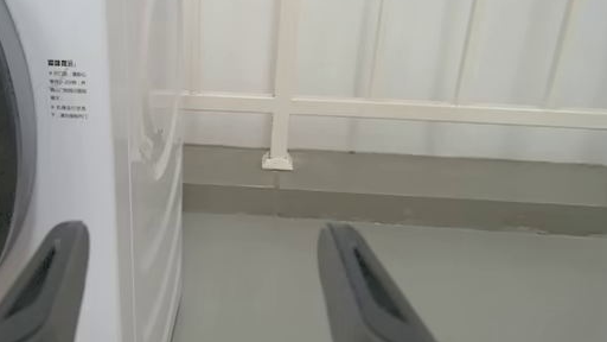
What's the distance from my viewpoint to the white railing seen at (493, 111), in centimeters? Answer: Estimated at 149.5 cm.
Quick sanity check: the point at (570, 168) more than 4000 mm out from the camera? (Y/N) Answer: N
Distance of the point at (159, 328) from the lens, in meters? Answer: The point at (159, 328) sits about 0.757 m away.
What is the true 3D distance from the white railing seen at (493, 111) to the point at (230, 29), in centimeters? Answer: Somewhere around 66.4 cm.
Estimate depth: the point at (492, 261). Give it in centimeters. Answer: I'd say 129.9 cm.
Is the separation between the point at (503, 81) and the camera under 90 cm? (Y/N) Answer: N
